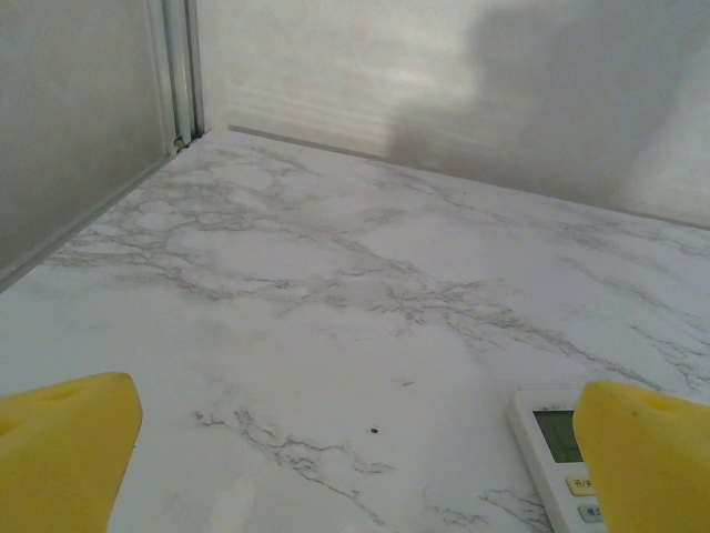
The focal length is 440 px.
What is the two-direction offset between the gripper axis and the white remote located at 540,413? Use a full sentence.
The alignment correction needed for the white remote located at 540,413 in the gripper's own frame is 0.092 m to the right and 0.100 m down.
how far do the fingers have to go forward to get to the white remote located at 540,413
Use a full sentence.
For the fingertips to be even with the white remote located at 540,413, the arm must advance 0.086 m.
